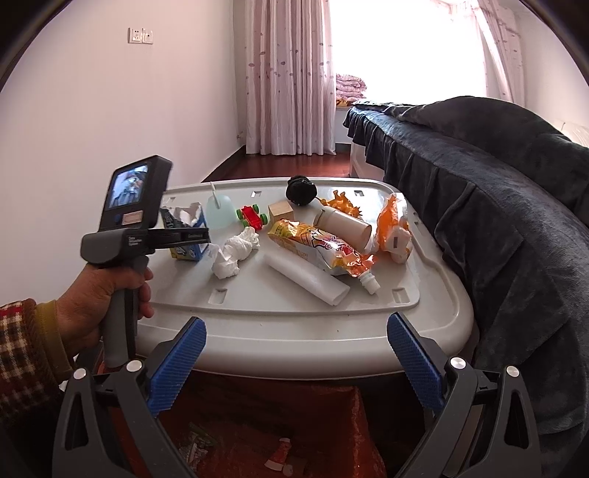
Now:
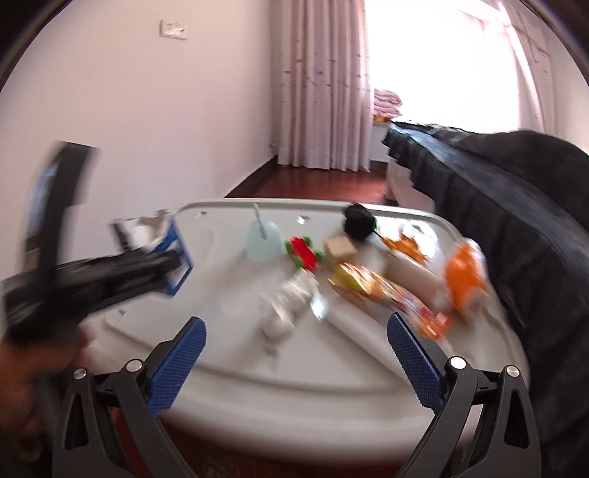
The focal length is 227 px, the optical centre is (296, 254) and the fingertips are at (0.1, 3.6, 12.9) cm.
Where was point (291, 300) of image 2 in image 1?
[236, 248]
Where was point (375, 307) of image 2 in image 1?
[303, 248]
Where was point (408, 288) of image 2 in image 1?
[336, 234]
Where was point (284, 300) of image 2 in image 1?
[230, 249]
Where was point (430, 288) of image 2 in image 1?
[357, 234]
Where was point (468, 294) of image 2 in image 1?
[390, 234]
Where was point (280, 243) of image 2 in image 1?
[232, 211]
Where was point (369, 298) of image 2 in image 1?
[297, 241]
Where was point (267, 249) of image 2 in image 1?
[221, 217]
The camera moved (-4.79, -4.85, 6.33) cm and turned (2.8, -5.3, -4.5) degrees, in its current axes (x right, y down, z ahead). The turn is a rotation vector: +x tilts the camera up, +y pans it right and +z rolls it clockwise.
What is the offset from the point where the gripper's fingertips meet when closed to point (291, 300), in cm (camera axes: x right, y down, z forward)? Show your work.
Same point in image 1: (236, 248)
Lens distortion: small
Without the rotation = (236, 248) rotated by (-2.8, 5.3, 4.5) degrees = (258, 255)
Disparity in y = 255 − 300 = -45 px
Pixels from centre = 255 − 254 = 1 px
Depth = (focal length × move down − pixels from centre × move ahead) / disparity = (227 × (-4.85) − 1 × 6.33) / (-45) = (-1100.95 − 6.33) / (-45) = -1107.28 / (-45) = 24.6 cm
Right of the camera = (x − centre x) × depth / focal length = (291 − 296) × 24.6 / 227 = -0.5 cm
Down from the camera = (y − centre y) × depth / focal length = (300 − 254) × 24.6 / 227 = 5.0 cm
From the fingertips = (right, down, depth) − fingertips = (-0.5, 5.0, 24.6) − (0.1, 3.6, 12.9) = (-0.6, 1.4, 11.7) cm
Is that point where the fingertips would close? no
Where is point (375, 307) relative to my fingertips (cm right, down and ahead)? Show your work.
Same point in image 1: (303, 248)
Lens distortion: too large to triangulate
Depth by eye ≈ 22.2 cm
Right of the camera ≈ 8.2 cm
Down from the camera ≈ 5.5 cm
From the fingertips = (right, down, depth) − fingertips = (8.2, 5.5, 22.2) − (0.1, 3.6, 12.9) = (8.1, 1.9, 9.3) cm
Is that point where the fingertips would close? no
